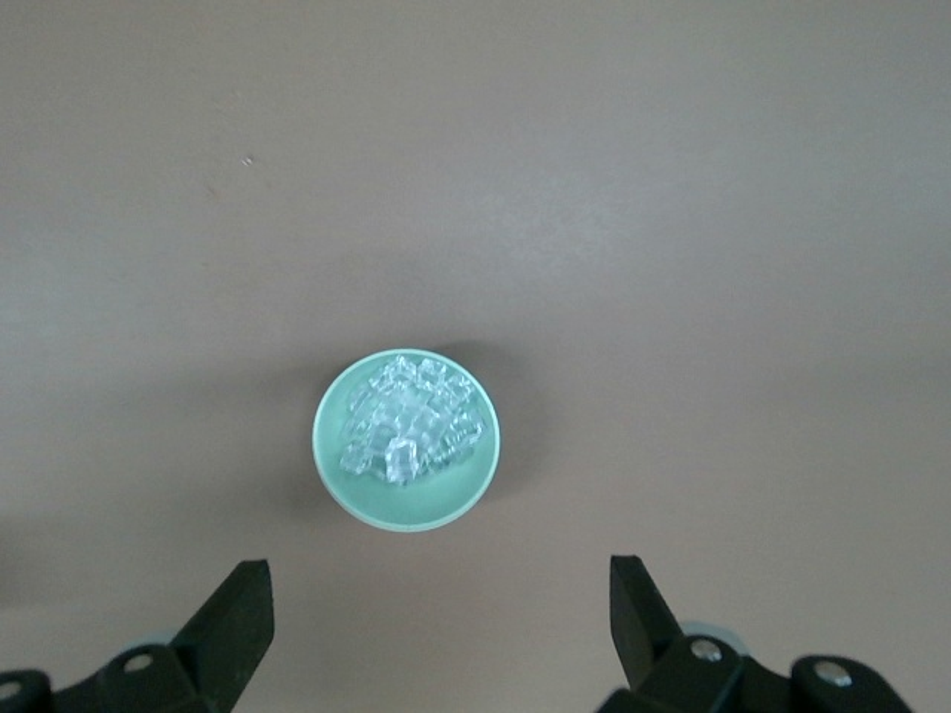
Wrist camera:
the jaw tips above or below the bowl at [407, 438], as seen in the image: below
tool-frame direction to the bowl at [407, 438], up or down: down
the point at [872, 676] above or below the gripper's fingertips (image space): below
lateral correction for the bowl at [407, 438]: left by 4.0 centimetres
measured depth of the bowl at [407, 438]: 43.7 centimetres
